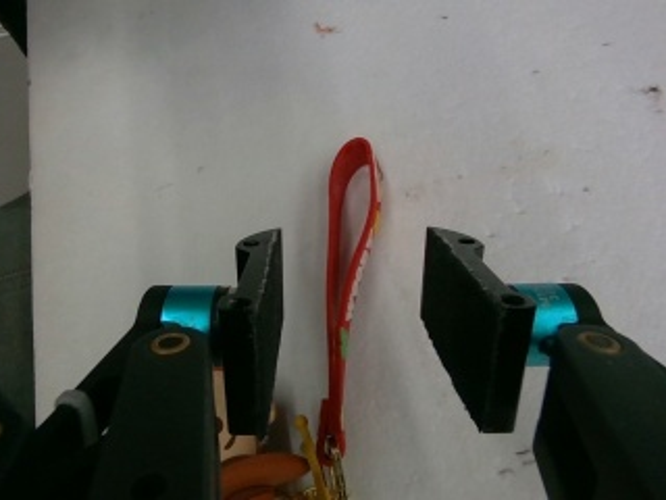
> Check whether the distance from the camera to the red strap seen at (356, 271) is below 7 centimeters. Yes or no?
No.
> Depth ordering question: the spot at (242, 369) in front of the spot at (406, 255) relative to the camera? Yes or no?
Yes.
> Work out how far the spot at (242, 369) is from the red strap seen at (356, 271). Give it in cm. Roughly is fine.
9 centimeters.
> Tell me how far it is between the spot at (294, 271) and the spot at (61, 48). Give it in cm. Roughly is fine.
17 centimeters.
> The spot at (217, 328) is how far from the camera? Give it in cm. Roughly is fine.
8 centimeters.
